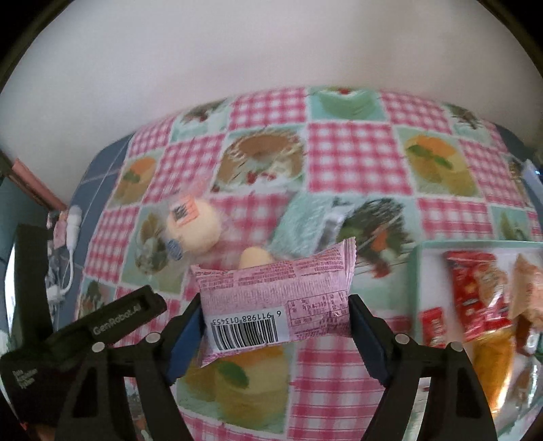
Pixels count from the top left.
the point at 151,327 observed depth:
191 mm.
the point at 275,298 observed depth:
98 mm.
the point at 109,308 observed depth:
122 mm.
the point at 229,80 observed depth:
308 mm.
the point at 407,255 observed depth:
170 mm.
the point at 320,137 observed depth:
248 mm.
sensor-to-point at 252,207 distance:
225 mm.
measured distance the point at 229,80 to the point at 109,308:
407 mm.
